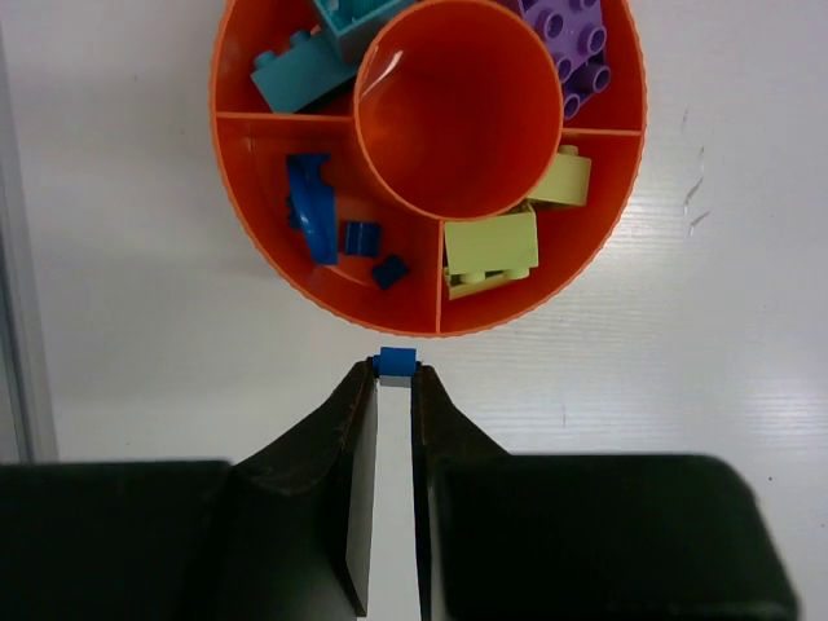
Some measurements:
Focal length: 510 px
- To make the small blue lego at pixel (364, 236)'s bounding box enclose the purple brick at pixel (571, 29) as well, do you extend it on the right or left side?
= right
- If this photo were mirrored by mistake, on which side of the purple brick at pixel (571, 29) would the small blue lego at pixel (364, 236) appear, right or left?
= right
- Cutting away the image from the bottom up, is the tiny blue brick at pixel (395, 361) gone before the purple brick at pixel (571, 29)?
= yes
